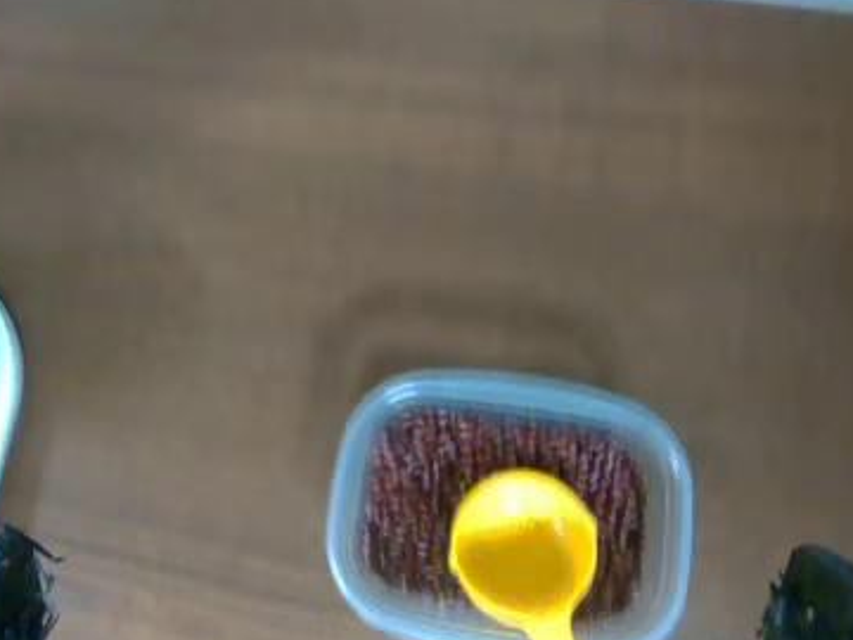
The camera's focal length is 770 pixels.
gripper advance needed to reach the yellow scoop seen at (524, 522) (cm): 20
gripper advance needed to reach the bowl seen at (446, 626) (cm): 18
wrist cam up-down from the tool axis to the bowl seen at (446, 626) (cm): down: 20
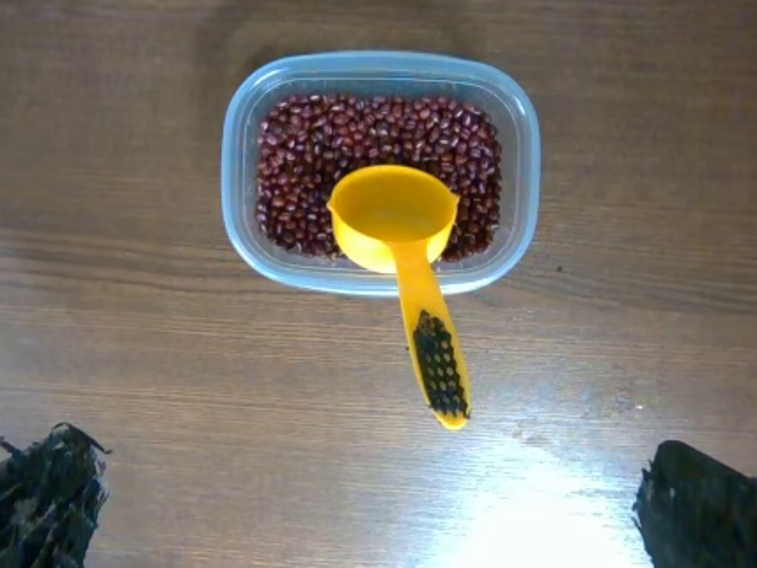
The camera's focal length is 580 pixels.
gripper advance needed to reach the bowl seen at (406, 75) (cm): 24
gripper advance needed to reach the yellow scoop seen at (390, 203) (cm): 21
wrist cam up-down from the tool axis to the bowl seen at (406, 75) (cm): up: 3
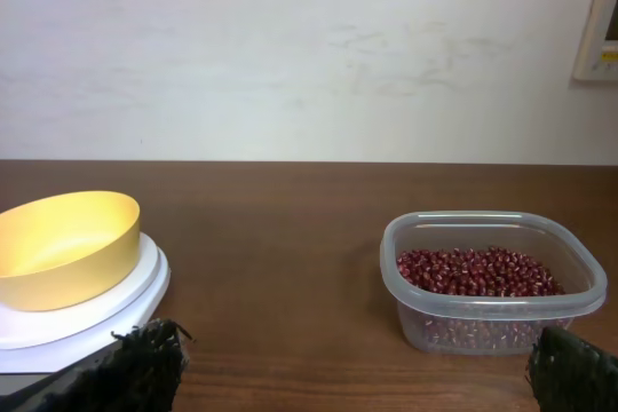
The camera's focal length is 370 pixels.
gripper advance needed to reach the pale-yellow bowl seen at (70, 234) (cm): 23
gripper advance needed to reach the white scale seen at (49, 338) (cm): 13
